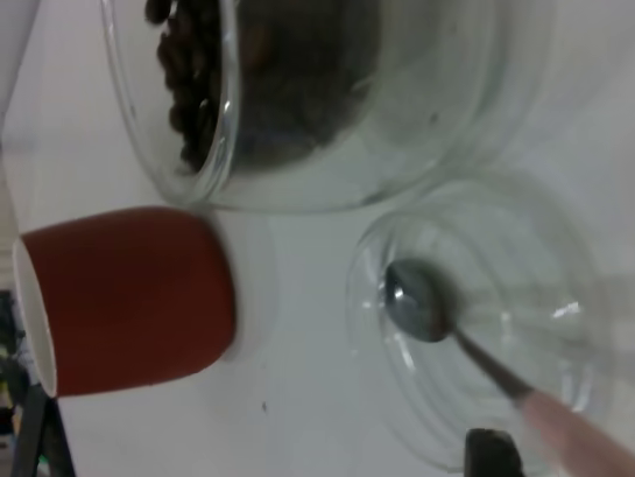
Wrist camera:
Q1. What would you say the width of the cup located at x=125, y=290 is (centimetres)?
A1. That'd be about 11.2 cm.

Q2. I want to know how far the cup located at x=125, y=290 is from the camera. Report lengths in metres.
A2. 0.326 m.

